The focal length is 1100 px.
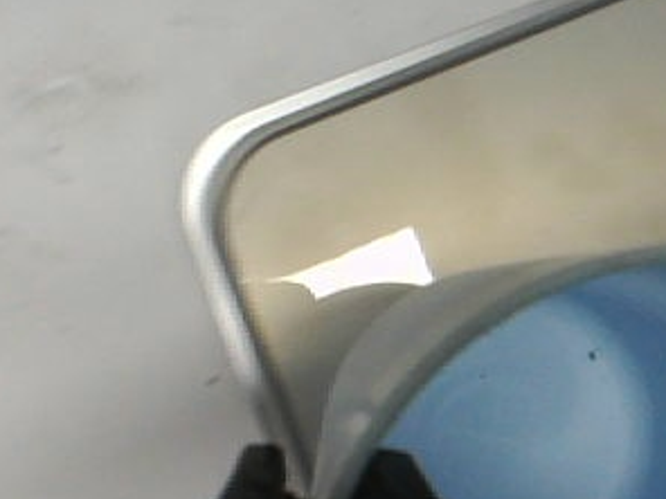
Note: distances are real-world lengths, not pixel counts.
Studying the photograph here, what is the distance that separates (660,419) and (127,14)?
0.160m

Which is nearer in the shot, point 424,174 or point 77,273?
point 424,174

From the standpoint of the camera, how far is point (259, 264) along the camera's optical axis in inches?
9.22

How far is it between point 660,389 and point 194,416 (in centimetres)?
12.1

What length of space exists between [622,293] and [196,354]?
0.117m

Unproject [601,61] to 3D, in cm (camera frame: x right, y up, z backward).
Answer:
(5.8, 4.1, -24.1)

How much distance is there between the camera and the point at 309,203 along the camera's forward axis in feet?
0.770

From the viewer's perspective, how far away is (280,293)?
234 millimetres

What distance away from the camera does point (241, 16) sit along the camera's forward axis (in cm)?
27.4

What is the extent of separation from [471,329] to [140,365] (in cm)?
10.6

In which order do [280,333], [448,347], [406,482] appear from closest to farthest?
[406,482] < [448,347] < [280,333]

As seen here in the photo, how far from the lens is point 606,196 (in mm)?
240

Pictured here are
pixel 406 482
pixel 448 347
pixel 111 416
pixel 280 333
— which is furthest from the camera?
pixel 111 416

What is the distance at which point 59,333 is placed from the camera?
10.50 inches

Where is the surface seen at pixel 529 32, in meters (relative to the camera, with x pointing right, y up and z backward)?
(0.042, 0.047, -0.240)

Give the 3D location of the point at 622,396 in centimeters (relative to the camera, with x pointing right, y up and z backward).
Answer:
(5.1, -2.6, -19.3)

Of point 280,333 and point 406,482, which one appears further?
point 280,333

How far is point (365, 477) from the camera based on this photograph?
0.116m

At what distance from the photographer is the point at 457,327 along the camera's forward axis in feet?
0.626

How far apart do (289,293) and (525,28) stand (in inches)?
3.01

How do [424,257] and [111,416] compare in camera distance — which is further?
[111,416]

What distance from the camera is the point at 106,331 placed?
0.879 feet

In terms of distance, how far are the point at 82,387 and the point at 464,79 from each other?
117 mm
